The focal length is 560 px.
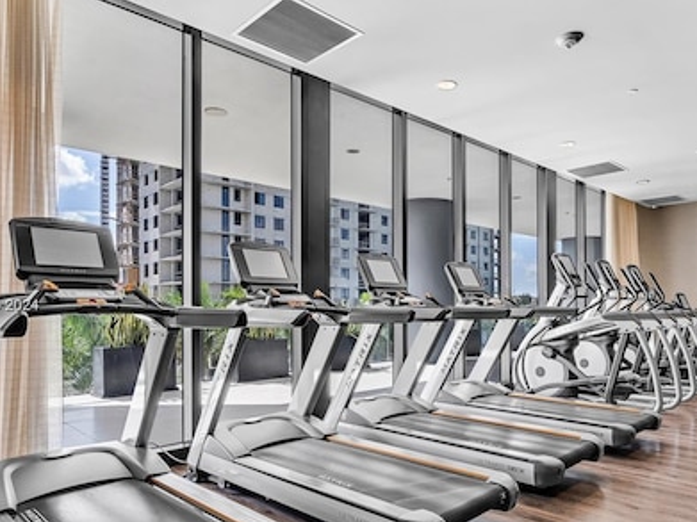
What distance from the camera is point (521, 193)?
8.16 metres

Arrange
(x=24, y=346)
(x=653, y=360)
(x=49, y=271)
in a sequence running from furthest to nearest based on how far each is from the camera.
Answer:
(x=653, y=360) → (x=24, y=346) → (x=49, y=271)

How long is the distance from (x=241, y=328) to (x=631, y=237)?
341 inches

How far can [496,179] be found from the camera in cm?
763

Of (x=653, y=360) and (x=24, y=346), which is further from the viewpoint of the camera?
(x=653, y=360)

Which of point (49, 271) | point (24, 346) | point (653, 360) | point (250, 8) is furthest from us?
point (653, 360)

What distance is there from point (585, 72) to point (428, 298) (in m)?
2.26

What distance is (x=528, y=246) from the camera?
7.70m

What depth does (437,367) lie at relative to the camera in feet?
15.4

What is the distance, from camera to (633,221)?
32.0 ft

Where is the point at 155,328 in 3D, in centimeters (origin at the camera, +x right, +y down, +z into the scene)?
(-101, 37, 303)

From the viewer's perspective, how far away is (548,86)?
487 centimetres

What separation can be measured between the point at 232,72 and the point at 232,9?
3.20ft

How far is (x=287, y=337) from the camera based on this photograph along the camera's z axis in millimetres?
4966

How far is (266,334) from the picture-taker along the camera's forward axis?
559 cm

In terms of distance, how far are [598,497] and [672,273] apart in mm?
8332

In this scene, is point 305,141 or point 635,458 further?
point 305,141

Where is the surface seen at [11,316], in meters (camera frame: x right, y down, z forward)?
(-1.28, 0.22, 2.21)

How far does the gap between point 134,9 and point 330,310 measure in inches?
93.5

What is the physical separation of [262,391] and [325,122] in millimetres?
2969

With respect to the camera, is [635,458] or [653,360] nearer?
[635,458]

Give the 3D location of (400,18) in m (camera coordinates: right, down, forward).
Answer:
(0.34, -1.56, 3.79)

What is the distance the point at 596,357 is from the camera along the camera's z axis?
5935mm
